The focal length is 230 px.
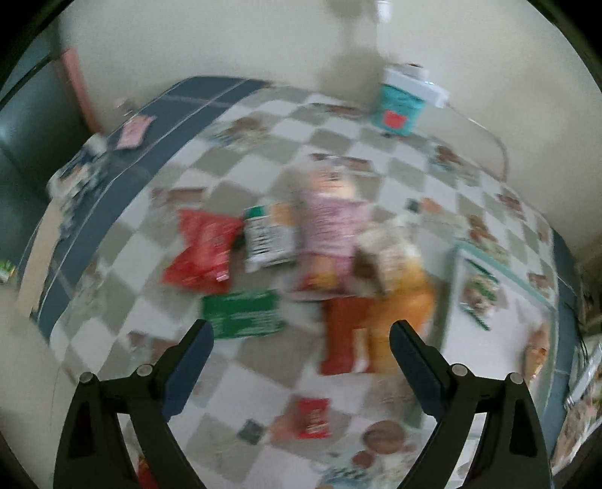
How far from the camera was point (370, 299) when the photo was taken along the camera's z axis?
211 mm

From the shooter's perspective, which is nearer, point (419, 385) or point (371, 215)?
point (419, 385)

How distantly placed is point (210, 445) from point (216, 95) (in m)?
0.61

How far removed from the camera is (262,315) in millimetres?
197

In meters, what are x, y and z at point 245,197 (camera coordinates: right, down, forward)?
(-0.068, -0.077, 0.279)

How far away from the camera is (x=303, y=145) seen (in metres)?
0.33

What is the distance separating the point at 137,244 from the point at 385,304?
290 millimetres

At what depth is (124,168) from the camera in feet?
0.97

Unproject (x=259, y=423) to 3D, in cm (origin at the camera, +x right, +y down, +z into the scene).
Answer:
(-3.8, 15.5, 17.4)

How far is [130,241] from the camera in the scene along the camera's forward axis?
242 mm

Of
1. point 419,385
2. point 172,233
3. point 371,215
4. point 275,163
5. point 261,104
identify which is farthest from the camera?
point 261,104

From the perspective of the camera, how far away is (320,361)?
20.7cm

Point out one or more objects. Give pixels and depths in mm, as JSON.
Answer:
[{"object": "small red pack", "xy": [312, 418], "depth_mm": 176}, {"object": "green pack", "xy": [241, 314], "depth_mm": 196}, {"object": "orange pack", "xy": [399, 312], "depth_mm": 169}, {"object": "pink pack", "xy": [331, 226], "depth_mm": 206}]

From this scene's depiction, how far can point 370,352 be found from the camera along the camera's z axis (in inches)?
7.41

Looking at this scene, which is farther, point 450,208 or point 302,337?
point 450,208

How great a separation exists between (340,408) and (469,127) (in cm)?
53.8

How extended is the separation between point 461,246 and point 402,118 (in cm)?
25.5

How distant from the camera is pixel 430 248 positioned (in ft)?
0.88
